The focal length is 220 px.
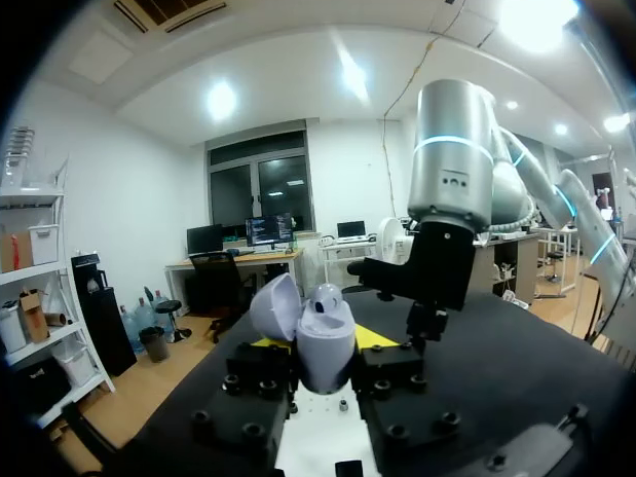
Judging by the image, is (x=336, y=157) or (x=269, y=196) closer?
(x=336, y=157)

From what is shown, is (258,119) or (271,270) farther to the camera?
(258,119)

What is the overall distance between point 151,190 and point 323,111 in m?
2.350

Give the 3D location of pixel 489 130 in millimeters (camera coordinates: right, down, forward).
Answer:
(182, -118, 155)

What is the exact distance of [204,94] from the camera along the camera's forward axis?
1645 millimetres

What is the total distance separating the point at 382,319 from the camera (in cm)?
43.8

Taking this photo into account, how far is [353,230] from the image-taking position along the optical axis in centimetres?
245.8

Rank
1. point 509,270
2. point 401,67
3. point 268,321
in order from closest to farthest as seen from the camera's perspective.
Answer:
point 268,321, point 509,270, point 401,67

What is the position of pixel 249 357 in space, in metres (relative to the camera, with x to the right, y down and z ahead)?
(-0.027, 0.046, 0.072)

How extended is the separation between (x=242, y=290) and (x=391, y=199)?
82.41 inches

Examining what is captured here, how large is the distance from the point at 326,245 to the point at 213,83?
206.2 centimetres

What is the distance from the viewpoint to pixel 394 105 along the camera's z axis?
229.3 cm

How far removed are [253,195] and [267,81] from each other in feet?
5.283

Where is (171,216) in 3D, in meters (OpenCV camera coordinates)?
(-1.889, -0.295, 2.309)

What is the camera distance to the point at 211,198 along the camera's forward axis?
300.6 centimetres

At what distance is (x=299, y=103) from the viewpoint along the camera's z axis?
7.304 ft

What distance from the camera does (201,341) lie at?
5.558 ft

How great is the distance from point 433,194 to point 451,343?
0.272 m

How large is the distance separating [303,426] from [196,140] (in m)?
3.413

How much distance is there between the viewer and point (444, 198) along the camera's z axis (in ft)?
0.547

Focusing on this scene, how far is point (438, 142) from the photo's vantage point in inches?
6.92

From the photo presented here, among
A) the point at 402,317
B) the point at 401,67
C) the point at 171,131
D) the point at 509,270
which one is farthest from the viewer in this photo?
the point at 171,131
